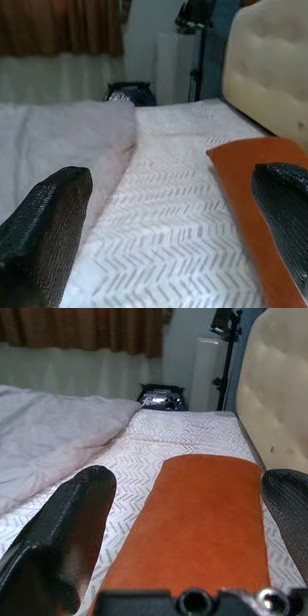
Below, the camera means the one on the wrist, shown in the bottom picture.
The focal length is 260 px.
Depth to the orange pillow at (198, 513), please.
42.5 cm

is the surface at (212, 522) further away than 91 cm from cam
no

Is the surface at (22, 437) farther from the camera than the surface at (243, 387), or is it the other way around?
the surface at (243, 387)

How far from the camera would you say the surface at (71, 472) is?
71.2 cm

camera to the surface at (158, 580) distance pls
32.9 cm

